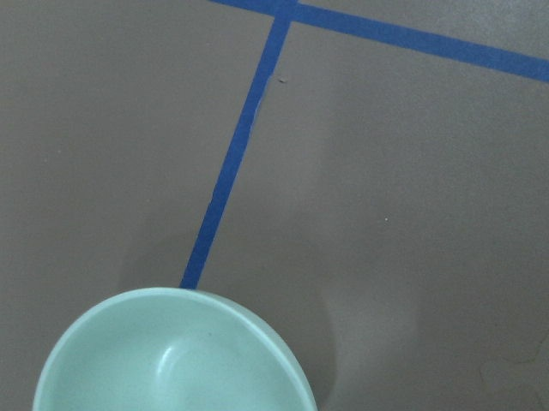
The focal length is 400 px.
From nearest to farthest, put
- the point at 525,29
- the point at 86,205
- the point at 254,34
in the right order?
the point at 525,29 < the point at 254,34 < the point at 86,205

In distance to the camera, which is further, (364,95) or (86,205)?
(86,205)

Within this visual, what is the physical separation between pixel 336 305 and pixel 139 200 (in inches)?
5.07

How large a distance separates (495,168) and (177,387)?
200 mm

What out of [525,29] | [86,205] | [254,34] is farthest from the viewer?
[86,205]

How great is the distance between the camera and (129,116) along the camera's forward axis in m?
0.239

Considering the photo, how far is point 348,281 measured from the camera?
0.671 feet

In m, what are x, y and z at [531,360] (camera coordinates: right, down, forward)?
(0.119, 0.073, 0.183)

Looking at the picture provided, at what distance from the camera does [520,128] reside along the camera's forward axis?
18.7cm

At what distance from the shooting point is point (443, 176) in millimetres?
195

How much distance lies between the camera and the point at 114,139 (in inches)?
9.48

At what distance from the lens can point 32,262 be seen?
253 millimetres

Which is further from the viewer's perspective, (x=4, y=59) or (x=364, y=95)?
(x=4, y=59)

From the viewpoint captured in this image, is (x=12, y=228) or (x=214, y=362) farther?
(x=12, y=228)

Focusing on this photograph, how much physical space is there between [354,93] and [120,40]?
0.147 meters

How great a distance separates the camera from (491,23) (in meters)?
0.192

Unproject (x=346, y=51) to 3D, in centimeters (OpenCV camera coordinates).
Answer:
(3.8, -8.0, 20.9)

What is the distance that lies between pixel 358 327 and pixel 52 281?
7.42 inches

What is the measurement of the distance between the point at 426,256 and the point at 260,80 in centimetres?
12.8

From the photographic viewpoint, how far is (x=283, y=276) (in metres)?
0.213

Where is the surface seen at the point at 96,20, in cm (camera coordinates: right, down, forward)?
(-11.1, -11.5, 24.7)

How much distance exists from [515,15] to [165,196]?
0.204 meters

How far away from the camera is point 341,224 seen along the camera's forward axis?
0.206 meters
